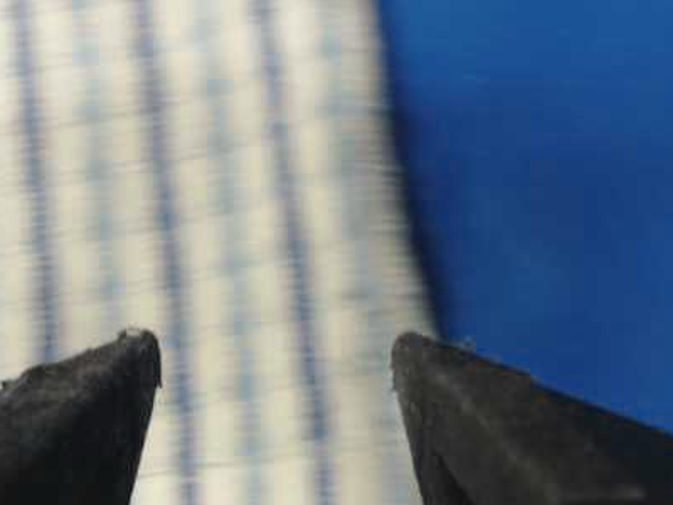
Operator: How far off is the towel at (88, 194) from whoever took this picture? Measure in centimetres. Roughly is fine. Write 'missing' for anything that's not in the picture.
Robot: 23 centimetres
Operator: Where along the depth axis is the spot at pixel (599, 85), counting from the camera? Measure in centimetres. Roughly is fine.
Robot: 23 centimetres
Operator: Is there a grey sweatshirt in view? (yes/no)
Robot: no
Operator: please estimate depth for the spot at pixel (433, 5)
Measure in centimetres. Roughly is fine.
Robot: 24 centimetres
